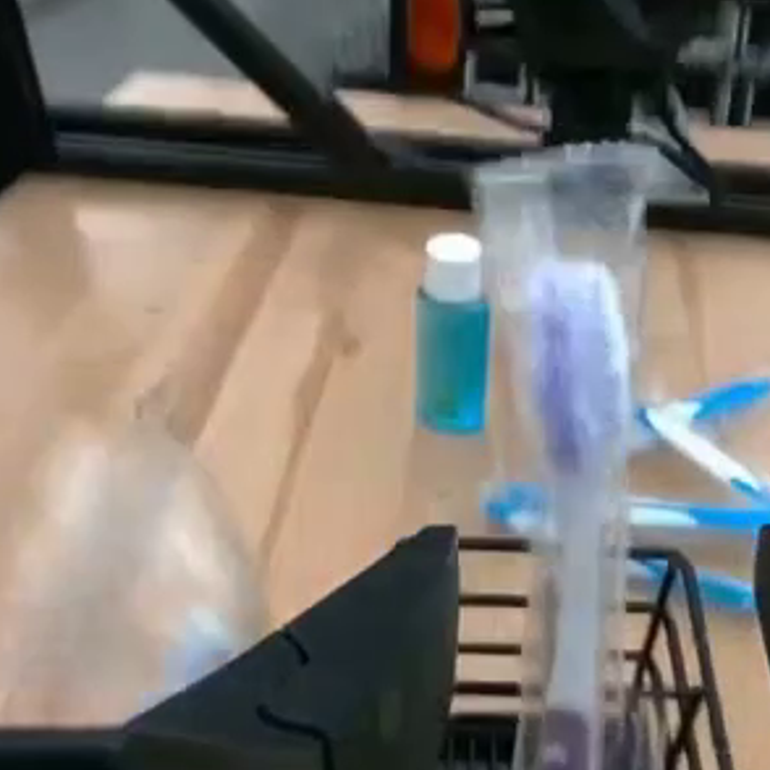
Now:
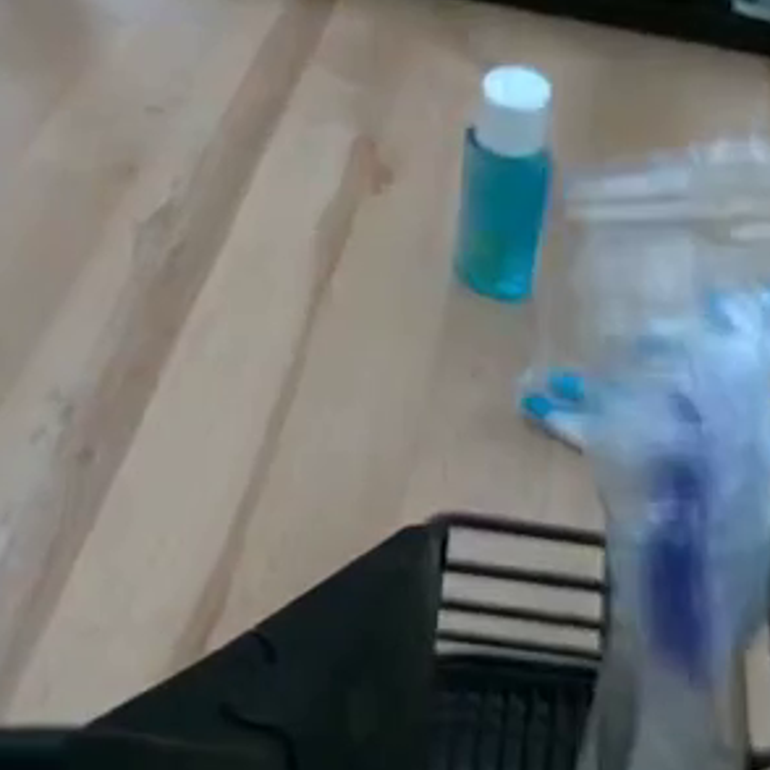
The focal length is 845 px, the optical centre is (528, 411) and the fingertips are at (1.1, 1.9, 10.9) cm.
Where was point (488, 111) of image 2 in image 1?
[432, 268]
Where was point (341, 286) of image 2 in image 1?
[317, 433]
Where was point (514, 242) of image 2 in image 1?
[466, 383]
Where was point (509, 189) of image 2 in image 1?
[457, 341]
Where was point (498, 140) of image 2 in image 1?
[443, 289]
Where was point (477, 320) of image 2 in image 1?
[440, 452]
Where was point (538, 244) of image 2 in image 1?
[487, 381]
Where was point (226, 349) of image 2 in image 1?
[219, 492]
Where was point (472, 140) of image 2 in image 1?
[421, 295]
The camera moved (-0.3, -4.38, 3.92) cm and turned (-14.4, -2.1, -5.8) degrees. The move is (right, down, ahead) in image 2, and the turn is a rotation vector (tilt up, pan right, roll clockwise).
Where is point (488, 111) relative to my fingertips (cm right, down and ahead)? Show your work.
In image 1: (432, 268)
Lens distortion: small
With the camera's turn undone = (432, 268) rotated by (14.4, 2.1, 5.8) degrees = (484, 28)
Shift in y = 28 - 111 = -83 px
Pixels from centre = 28 - 411 = -383 px
Depth = (focal length * move down - pixels from centre * move ahead) / shift = (845 * (-4.38) - (-383) * 3.92) / (-83) = (-3701.1 - (-1501.36)) / (-83) = -2199.74 / (-83) = 26.5 cm
Right of the camera = (x - centre x) * depth / focal length = (488 - 528) * 26.5 / 845 = -1.3 cm
Down from the camera = (y - centre y) * depth / focal length = (111 - 411) * 26.5 / 845 = -9.4 cm
From the fingertips = (right, down, depth) - fingertips = (-1.3, -9.4, 26.5) - (1.1, 1.9, 10.9) = (-2.4, -11.3, 15.6) cm
Between the fingers? no
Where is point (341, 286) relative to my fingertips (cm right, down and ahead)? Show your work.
In image 1: (317, 433)
Lens distortion: small
With the camera's turn undone = (317, 433) rotated by (14.4, 2.1, 5.8) degrees = (354, 198)
Shift in y = 198 - 286 = -88 px
Pixels from centre = 198 - 411 = -213 px
Depth = (focal length * move down - pixels from centre * move ahead) / shift = (845 * (-4.38) - (-213) * 3.92) / (-88) = (-3701.1 - (-834.96)) / (-88) = -2866.14 / (-88) = 32.6 cm
Right of the camera = (x - centre x) * depth / focal length = (341 - 528) * 32.6 / 845 = -7.2 cm
Down from the camera = (y - centre y) * depth / focal length = (286 - 411) * 32.6 / 845 = -4.8 cm
From the fingertips = (right, down, depth) - fingertips = (-7.2, -4.8, 32.6) - (1.1, 1.9, 10.9) = (-8.3, -6.7, 21.7) cm
Between the fingers? no
